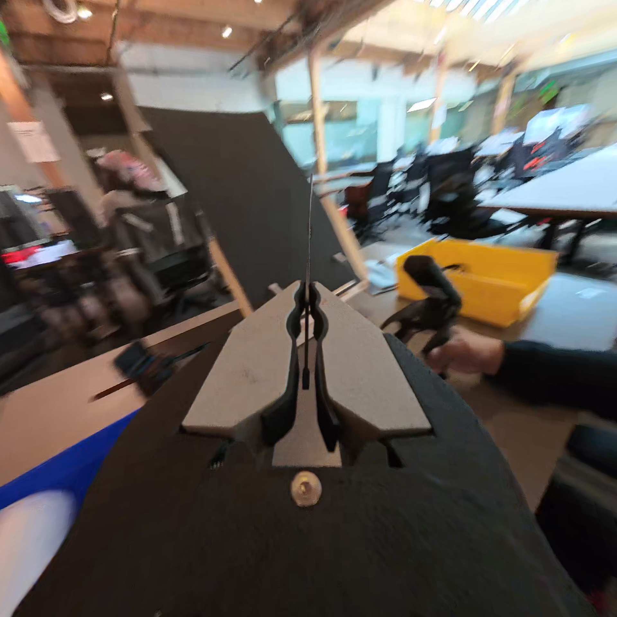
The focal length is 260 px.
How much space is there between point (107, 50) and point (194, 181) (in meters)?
6.578

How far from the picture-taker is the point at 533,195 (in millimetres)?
1669

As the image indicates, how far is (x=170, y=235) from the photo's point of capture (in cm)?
171.6

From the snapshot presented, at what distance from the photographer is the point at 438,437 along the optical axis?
0.063 m

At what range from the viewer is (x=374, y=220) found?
3.038 m

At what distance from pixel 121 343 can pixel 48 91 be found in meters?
5.807

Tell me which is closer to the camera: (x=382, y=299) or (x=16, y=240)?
(x=382, y=299)

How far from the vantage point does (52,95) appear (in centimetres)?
466.3

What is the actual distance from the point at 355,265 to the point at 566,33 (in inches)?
283.99

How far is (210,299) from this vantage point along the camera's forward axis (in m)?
2.398

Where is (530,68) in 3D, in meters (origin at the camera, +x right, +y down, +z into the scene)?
(4.214, -4.555, 4.908)

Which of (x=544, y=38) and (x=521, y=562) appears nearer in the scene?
(x=521, y=562)

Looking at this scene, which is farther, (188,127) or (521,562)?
(188,127)

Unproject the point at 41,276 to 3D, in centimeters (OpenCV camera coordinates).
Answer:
(-213.4, -25.3, 207.2)

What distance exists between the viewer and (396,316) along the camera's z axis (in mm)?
412

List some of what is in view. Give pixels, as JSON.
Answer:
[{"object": "thin black rod", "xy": [309, 230]}]

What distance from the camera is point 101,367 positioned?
0.589 metres

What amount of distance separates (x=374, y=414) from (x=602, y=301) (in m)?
0.832
